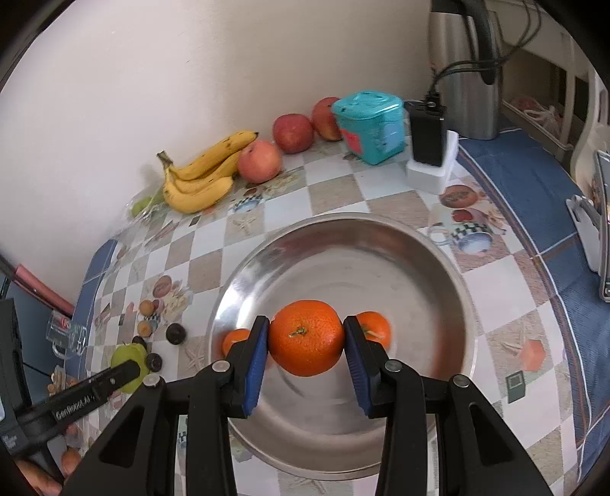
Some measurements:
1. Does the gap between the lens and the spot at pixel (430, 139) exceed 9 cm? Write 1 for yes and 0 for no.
1
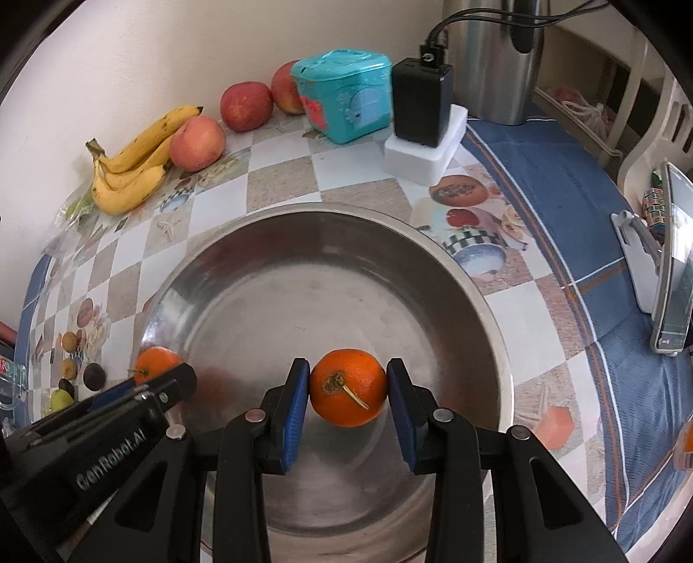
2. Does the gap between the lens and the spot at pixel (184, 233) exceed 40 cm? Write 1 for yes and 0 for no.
0
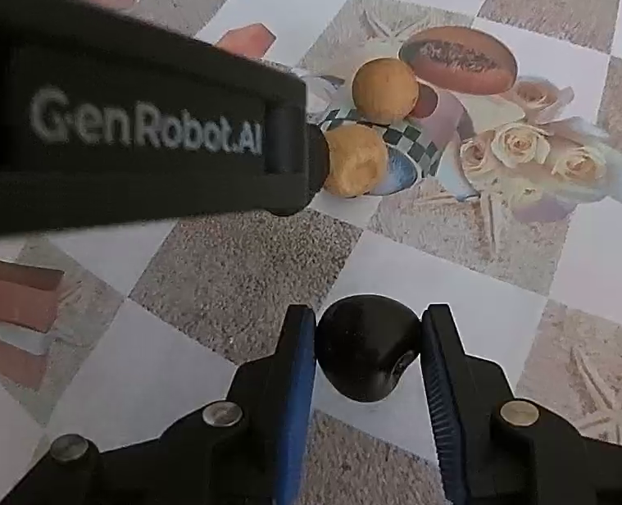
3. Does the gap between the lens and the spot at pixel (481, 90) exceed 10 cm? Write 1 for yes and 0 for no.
1
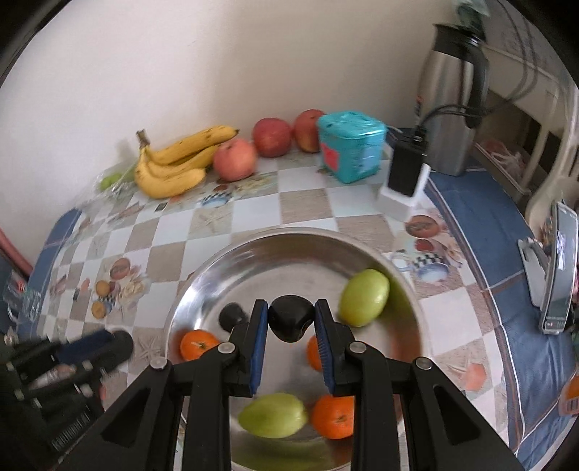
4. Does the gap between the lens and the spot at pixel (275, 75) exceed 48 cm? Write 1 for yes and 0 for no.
0
